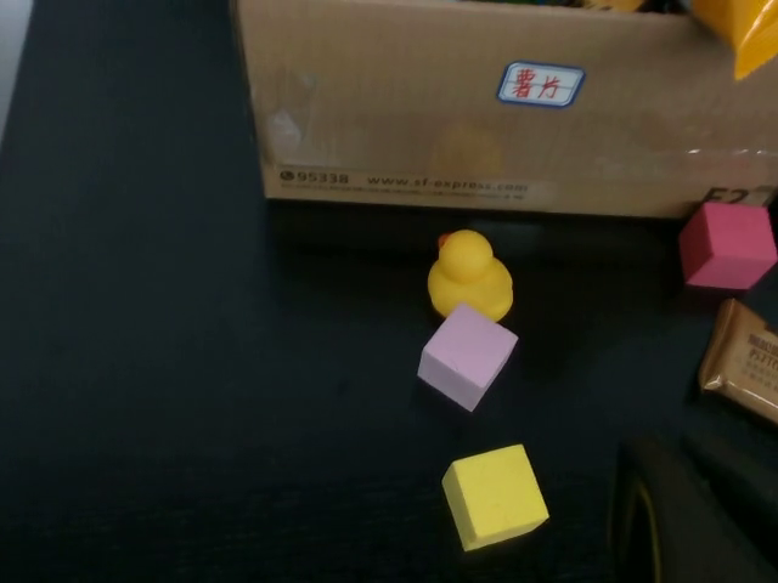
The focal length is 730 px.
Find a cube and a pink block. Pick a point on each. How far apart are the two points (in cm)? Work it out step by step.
Cube: at (492, 492), depth ≈ 34.4 cm
Pink block: at (466, 355), depth ≈ 37.8 cm
Offset in the image plane ≈ 6.2 cm
Depth offset = 37.8 - 34.4 = 3.4 cm
Distance = √(offset in the image plane² + depth offset²) = √(6.2² + 3.4²) = 7.1 cm
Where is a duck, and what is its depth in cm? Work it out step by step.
Location: (468, 276)
Opposite edges: (431, 270), (511, 278)
Span in pixels = √((511 - 431)² + (278 - 270)²) = 80 px
Real span ≈ 4.7 cm
Depth = focal length · real span / span in pixels = 730 · 4.7 / 80 = 42.9 cm
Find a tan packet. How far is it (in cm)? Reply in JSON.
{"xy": [738, 369], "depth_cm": 41.1}
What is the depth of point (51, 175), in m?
0.46
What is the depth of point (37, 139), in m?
0.48
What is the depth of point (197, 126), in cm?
49.2
